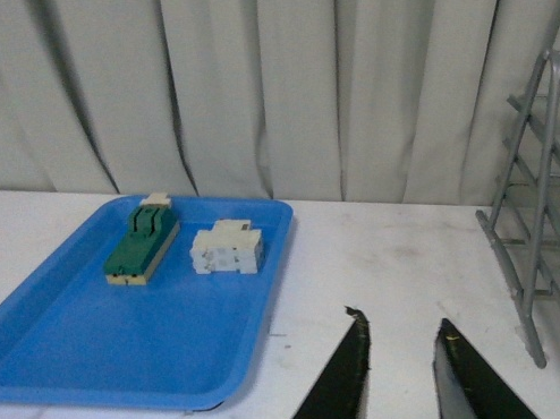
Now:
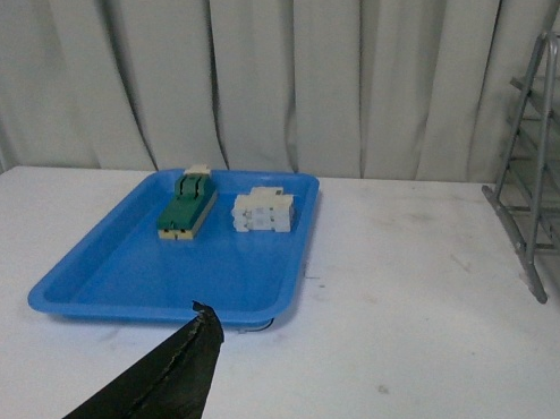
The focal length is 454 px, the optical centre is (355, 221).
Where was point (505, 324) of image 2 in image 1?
hidden
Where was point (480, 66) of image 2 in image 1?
[473, 81]
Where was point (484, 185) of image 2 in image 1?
[479, 209]
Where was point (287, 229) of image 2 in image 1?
[253, 270]
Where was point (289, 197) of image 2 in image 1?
[256, 233]
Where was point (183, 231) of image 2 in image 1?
[134, 276]
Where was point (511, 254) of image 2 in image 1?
[507, 299]
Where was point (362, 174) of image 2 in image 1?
[343, 197]
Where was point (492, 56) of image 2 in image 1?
[487, 69]
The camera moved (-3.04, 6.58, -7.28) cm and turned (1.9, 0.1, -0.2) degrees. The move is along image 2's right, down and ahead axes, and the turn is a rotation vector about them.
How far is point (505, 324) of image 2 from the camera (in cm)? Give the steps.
Same point in image 1: hidden, so can't triangulate
Depth by eye ≈ 47.6 cm
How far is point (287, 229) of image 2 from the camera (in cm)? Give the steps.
Same point in image 1: (253, 270)
Lens distortion: small
Corrected for the turn = (253, 270) rotated by (-1.9, -0.1, 0.2) degrees = (252, 285)
Shift in y = 285 - 229 = 56 px
Pixels from centre = 285 - 221 = 64 px
Depth = (focal length * move down - pixels from centre * move ahead) / shift = (454 * 6.58 - 64 * (-7.28)) / 56 = (2987.32 - (-465.92)) / 56 = 3453.24 / 56 = 61.7 cm
